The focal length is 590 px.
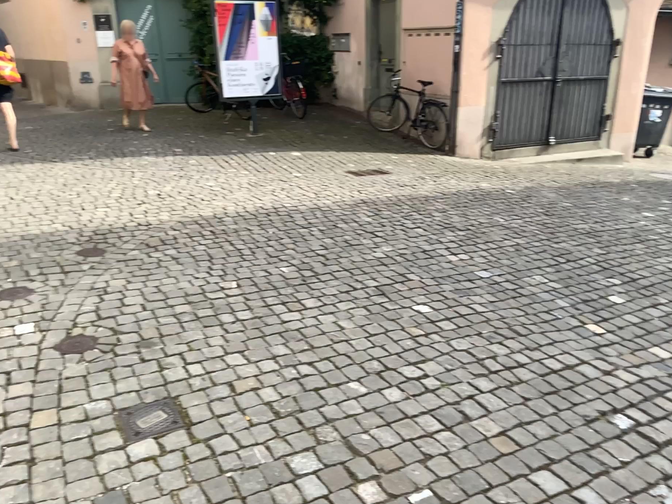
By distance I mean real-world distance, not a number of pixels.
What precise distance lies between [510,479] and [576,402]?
67cm

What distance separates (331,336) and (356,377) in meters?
0.42

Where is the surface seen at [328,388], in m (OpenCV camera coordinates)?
(-0.03, 0.59, 2.52)

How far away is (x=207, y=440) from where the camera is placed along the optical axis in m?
2.14

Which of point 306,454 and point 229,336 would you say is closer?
point 306,454

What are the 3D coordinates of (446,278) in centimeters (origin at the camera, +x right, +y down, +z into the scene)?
(74, 18, 389)

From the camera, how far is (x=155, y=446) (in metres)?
2.11

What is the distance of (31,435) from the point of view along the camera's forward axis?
7.02 feet

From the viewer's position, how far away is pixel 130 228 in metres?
4.58

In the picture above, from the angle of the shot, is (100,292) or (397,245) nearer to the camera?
(100,292)

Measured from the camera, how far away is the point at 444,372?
2.70 metres

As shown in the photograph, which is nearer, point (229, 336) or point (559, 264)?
point (229, 336)

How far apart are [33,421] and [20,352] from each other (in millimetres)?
632

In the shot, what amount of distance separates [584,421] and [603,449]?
6.9 inches

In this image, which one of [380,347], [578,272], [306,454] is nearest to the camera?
[306,454]

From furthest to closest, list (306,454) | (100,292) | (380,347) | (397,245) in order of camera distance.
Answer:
1. (397,245)
2. (100,292)
3. (380,347)
4. (306,454)

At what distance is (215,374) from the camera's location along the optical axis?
8.47ft

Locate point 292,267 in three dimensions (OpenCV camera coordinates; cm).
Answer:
(-29, 10, 394)

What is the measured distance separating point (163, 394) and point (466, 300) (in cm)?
189

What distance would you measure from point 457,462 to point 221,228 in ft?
9.99

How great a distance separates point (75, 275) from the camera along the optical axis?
3.66 m

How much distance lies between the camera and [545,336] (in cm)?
313

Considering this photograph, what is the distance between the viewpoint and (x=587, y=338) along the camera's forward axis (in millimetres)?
3133
